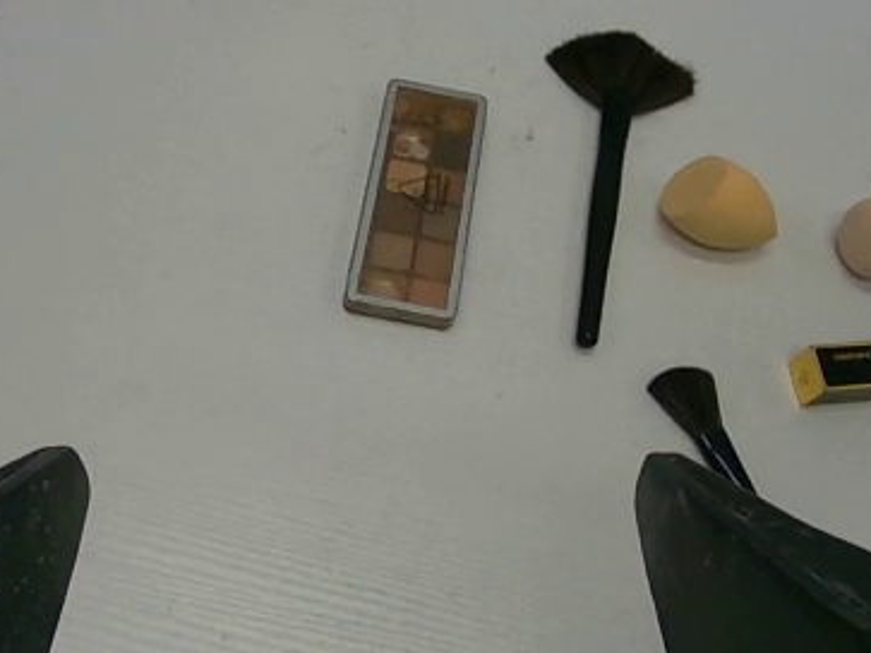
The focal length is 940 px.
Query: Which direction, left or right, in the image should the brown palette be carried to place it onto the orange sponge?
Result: right
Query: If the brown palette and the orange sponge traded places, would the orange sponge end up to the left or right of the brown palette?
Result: left
